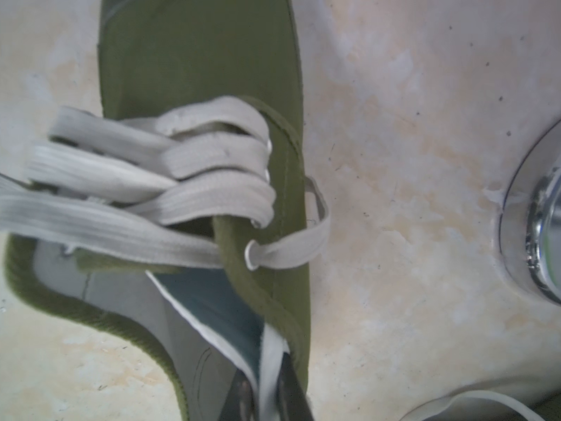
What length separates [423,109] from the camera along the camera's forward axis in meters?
0.161

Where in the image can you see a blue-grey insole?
(225, 302)

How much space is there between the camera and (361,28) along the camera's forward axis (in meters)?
0.147

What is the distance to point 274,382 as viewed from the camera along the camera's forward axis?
72mm

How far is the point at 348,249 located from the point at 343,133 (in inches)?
3.01

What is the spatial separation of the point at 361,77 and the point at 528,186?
143 mm

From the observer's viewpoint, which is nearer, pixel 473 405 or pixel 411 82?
pixel 411 82

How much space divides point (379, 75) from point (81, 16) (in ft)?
0.580

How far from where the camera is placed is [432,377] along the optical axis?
0.213 metres

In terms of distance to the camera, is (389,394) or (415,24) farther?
(389,394)

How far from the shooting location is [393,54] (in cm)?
15.2

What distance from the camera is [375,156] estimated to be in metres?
0.165

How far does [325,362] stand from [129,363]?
163 mm

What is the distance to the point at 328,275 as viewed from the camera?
0.592 feet

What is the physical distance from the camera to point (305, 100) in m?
0.152

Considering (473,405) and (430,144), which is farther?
(473,405)

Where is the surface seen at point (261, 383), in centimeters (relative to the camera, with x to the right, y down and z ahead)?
(-0.6, 5.0, 7.0)

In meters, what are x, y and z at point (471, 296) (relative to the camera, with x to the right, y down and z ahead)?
(0.152, 0.065, 0.197)
